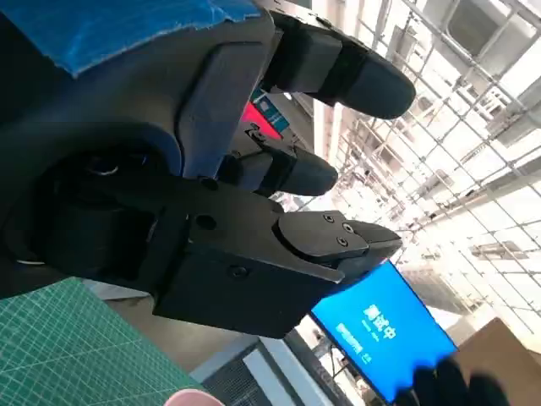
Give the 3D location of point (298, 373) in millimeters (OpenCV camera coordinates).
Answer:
(87, 499, 979)

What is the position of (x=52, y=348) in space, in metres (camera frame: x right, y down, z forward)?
(-0.215, 0.142, 0.325)

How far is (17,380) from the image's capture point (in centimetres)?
27.3

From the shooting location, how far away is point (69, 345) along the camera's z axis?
1.139 feet

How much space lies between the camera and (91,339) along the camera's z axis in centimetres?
38.3

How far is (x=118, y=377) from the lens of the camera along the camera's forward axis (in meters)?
0.381

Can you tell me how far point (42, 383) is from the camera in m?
0.292

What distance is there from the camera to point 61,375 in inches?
12.34

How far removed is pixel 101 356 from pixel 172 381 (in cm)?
13.6

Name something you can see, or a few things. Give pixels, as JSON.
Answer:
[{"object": "blue screen", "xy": [385, 334]}]

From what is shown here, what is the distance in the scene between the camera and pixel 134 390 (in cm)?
39.2

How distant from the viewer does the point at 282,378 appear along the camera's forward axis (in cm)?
99.1

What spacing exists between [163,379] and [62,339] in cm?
16.8
